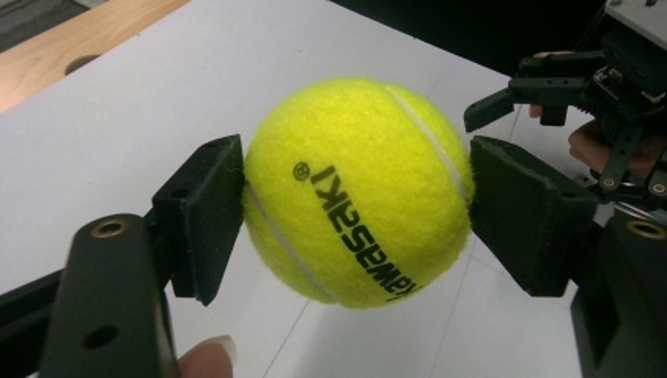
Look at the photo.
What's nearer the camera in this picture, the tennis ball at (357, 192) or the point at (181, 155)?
The tennis ball at (357, 192).
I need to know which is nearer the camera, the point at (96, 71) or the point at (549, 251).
The closer one is the point at (549, 251).
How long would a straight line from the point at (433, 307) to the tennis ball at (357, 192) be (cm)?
Just about 20.5 cm.
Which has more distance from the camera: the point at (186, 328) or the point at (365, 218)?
The farther one is the point at (186, 328).
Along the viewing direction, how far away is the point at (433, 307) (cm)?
24.3 cm from the camera.
